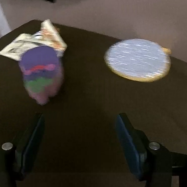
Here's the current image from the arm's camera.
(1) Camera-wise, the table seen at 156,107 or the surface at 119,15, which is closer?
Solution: The table seen at 156,107
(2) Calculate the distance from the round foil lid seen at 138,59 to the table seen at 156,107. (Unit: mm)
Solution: 87mm
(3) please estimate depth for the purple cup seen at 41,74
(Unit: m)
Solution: 0.209m
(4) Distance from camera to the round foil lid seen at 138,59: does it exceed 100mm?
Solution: Yes
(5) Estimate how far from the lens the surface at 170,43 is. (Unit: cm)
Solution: 24.4cm
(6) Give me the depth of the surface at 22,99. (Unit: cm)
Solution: 22.9cm
